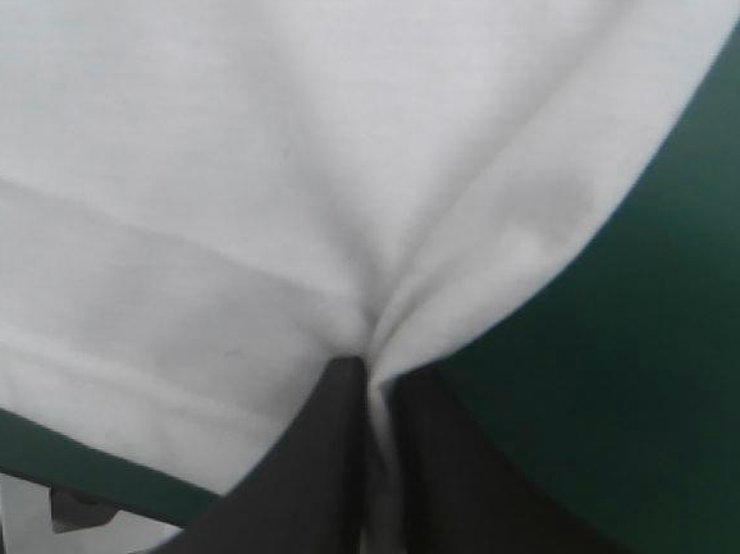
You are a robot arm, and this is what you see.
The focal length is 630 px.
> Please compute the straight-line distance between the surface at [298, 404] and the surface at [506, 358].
43 mm
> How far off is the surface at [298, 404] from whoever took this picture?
130 mm
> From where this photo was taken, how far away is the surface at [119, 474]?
151 mm
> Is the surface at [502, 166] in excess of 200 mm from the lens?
no
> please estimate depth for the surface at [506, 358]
114 mm
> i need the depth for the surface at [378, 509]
115 mm
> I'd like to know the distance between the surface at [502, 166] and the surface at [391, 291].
30 mm
